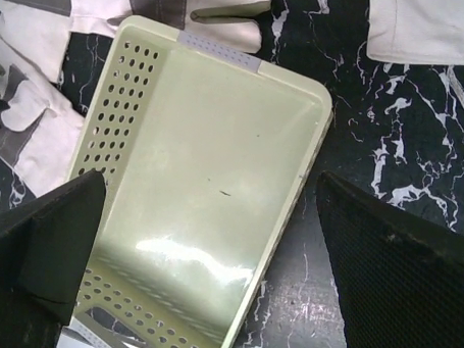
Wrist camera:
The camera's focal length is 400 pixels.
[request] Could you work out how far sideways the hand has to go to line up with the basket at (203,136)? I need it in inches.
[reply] 0.5 inches to the left
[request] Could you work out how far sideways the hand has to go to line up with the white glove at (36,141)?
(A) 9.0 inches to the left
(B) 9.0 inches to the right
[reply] (A) 9.0 inches to the left
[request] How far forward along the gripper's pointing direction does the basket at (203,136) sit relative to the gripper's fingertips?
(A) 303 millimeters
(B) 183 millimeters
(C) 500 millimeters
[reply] (B) 183 millimeters
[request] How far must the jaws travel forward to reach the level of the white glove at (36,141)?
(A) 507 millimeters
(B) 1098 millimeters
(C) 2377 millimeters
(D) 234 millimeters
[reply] (D) 234 millimeters
